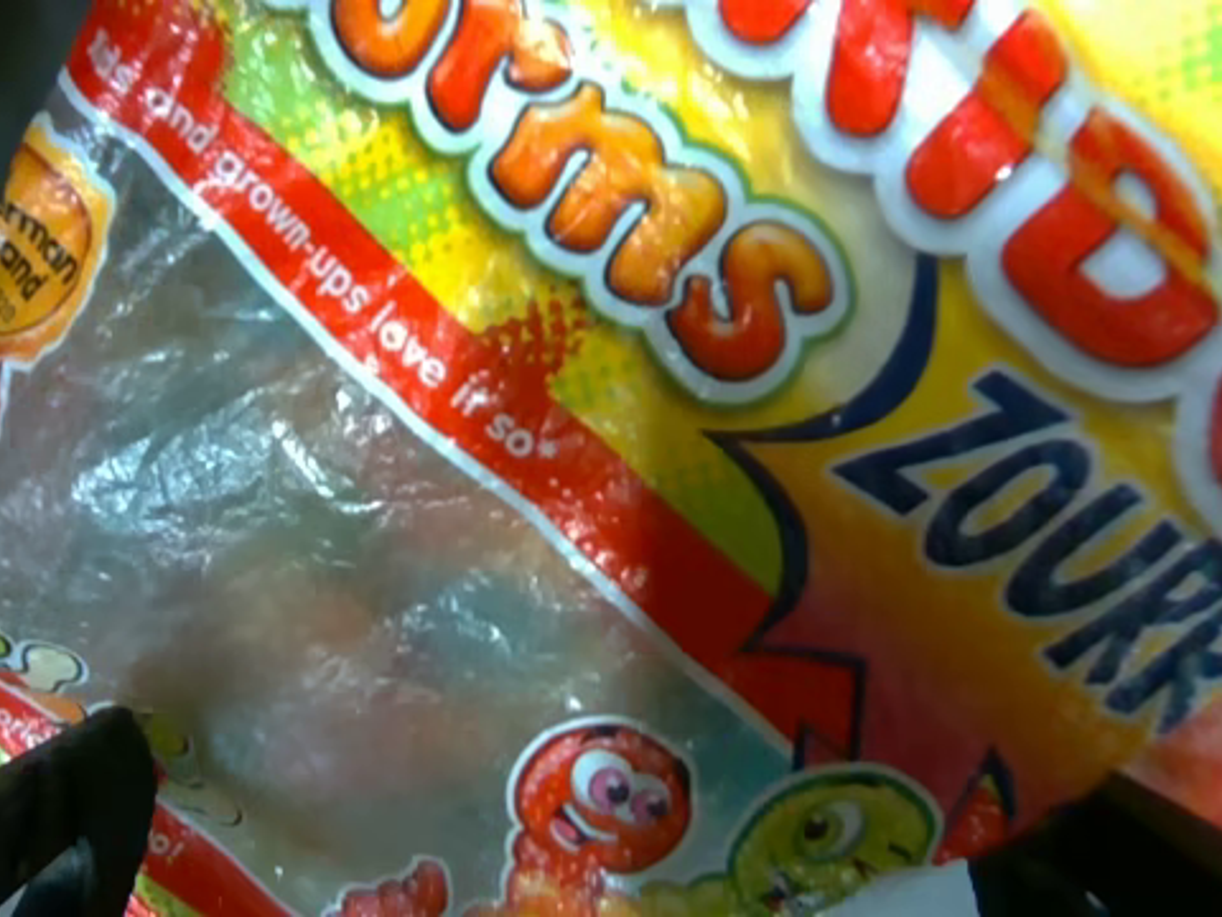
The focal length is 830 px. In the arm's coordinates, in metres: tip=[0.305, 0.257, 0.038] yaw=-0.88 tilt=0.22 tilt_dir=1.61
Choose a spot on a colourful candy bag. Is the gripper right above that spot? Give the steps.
Colourful candy bag: at (637, 416)
Where the gripper would land: (553, 752)
Offset right in the picture: about 0.009 m
Offset up in the picture: about 0.043 m
Picture right, in the arm's axes = (cos(yaw), sin(yaw)) = (cos(-0.88), sin(-0.88)) = (0.637, -0.771)
Picture up, in the arm's axes = (-sin(yaw), cos(yaw)) = (0.771, 0.637)
Move = offset right * picture right + offset up * picture up = 0.009 * (0.637, -0.771) + 0.043 * (0.771, 0.637) = (0.039, 0.020) m
New position = tip + move = (0.305, 0.257) + (0.039, 0.020) = (0.344, 0.277) m
Length of the move = sqrt(0.039^2 + 0.020^2) = 0.044 m
Lined up (within 0.02 m)? 0.044 >= 0.02, so no
